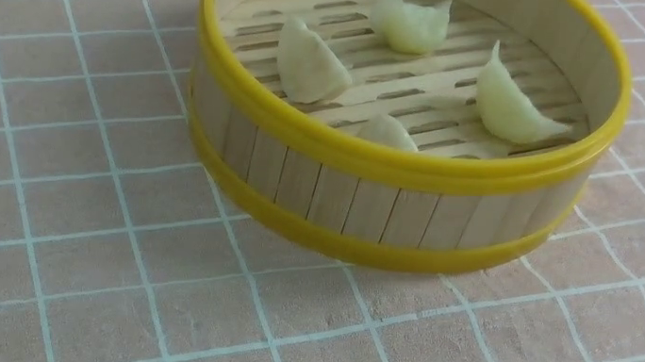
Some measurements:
**Question:** i need the depth for the dumpling near (313, 74)
[a] 0.67 meters
[b] 0.43 meters
[c] 0.28 meters
**Answer:** b

**Question:** Width of the dumpling near (313, 74) please. A rough figure will do.
**Answer:** 0.03 meters.

